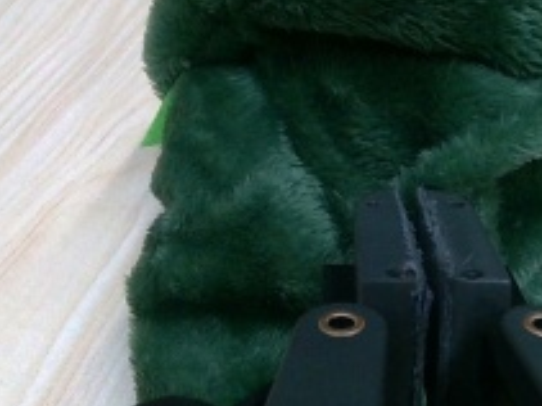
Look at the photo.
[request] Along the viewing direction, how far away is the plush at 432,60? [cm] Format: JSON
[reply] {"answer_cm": 11.6}
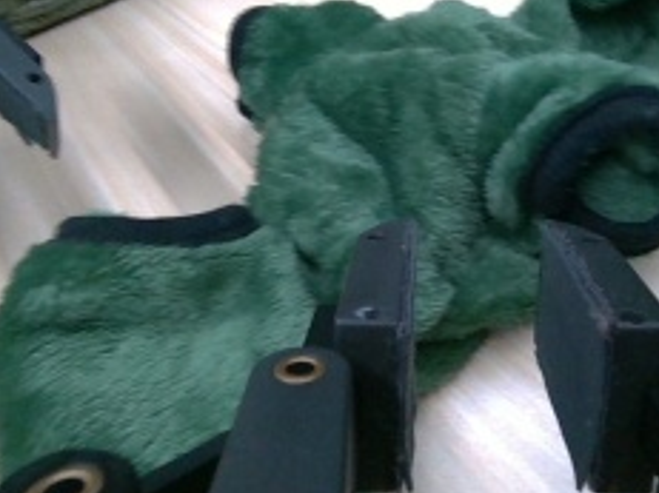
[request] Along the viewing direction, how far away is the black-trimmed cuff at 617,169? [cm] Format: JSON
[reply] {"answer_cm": 14.6}
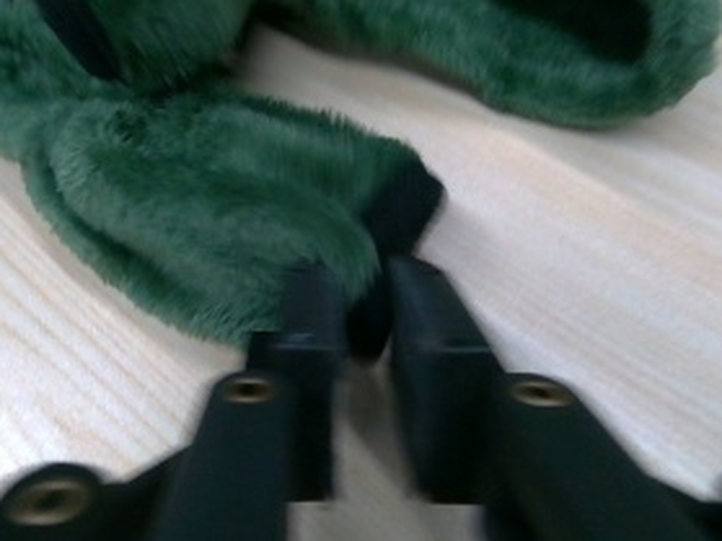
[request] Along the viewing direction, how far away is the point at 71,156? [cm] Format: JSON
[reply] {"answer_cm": 10.7}
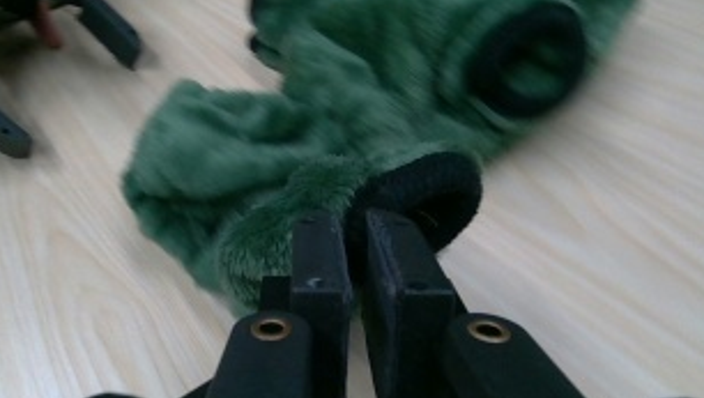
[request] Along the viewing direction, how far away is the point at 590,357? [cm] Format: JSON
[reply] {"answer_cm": 17.5}
